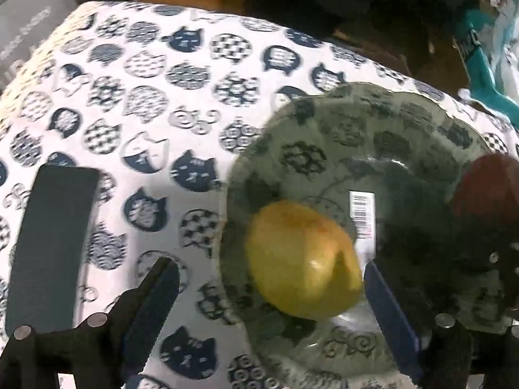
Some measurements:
In order to be centred horizontally, the dark smartphone would have to be shifted to the right.
The side of the image the dark smartphone must move toward to reach the yellow-green mango is the right.
Given the location of the dark smartphone seen at [51, 247], the move that brings the barcode sticker seen at [362, 214] there in camera terms is 25 cm left, 3 cm down and 5 cm back.
the barcode sticker is the destination; in depth from the camera, the yellow-green mango goes farther
